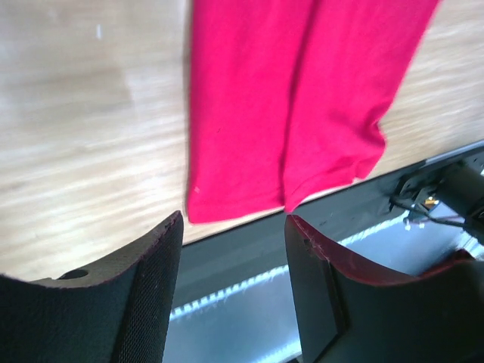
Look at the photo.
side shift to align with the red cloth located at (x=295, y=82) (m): right 0.04
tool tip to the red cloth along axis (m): 0.12
